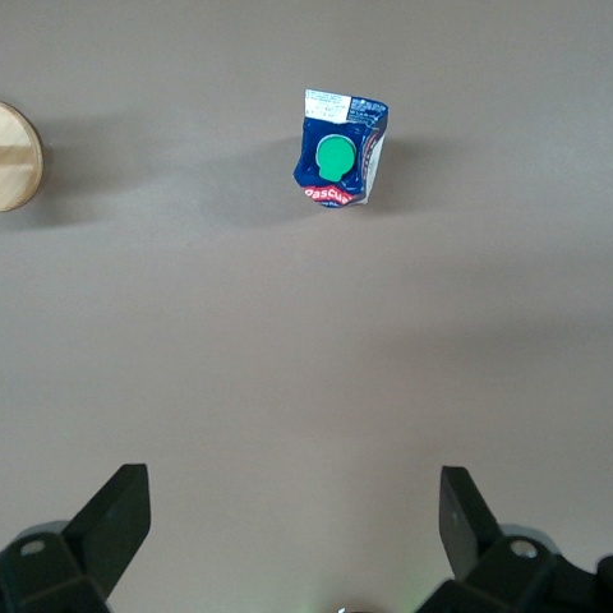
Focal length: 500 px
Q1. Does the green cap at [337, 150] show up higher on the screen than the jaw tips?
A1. Yes.

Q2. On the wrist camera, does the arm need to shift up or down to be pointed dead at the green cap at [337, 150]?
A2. Should be up.

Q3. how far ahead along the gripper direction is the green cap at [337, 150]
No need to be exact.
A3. Around 26 cm forward.

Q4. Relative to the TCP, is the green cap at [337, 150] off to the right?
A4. yes

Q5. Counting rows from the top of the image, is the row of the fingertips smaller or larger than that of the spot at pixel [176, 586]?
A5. The row number is smaller for the fingertips.

